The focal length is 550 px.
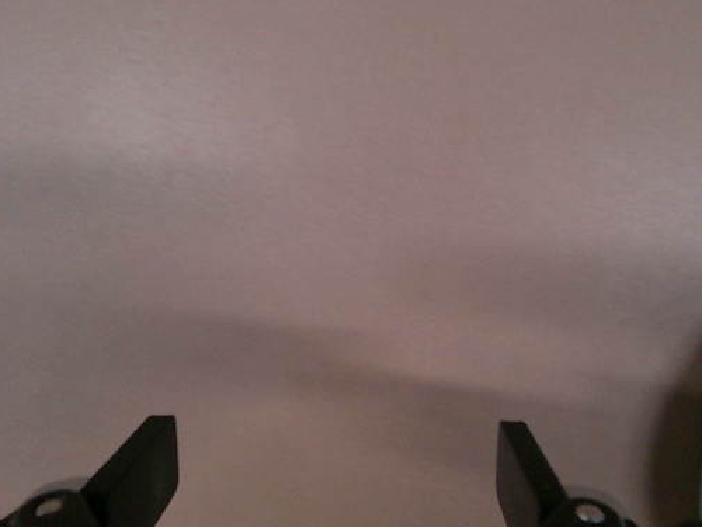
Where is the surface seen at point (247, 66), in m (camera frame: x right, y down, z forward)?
(-0.047, -0.090, 0.248)

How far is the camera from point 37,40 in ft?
0.835

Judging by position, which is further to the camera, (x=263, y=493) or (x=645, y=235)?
(x=263, y=493)

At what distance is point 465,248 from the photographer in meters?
0.249

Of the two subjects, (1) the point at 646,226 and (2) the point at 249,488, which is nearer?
(1) the point at 646,226

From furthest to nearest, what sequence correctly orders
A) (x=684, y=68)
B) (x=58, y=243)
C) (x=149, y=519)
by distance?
1. (x=58, y=243)
2. (x=684, y=68)
3. (x=149, y=519)

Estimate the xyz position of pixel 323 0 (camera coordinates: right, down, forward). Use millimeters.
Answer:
(-12, -119, 242)

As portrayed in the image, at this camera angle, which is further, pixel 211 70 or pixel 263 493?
pixel 263 493

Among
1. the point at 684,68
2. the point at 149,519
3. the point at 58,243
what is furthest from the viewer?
the point at 58,243

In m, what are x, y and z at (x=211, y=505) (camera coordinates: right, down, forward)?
(-0.068, 0.118, 0.274)

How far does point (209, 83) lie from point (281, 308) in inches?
4.31

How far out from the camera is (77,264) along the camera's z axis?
265 millimetres

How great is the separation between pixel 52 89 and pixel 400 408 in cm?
22.3

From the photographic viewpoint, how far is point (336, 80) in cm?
24.6

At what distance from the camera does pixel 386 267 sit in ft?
0.831

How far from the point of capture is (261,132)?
0.823 ft

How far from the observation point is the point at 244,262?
0.258 metres

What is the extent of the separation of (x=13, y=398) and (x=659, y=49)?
13.66 inches

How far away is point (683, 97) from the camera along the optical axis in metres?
0.233

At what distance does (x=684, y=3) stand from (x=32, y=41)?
29.8cm

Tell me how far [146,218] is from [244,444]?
0.388ft

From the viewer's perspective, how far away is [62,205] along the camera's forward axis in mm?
262

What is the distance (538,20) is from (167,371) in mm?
238
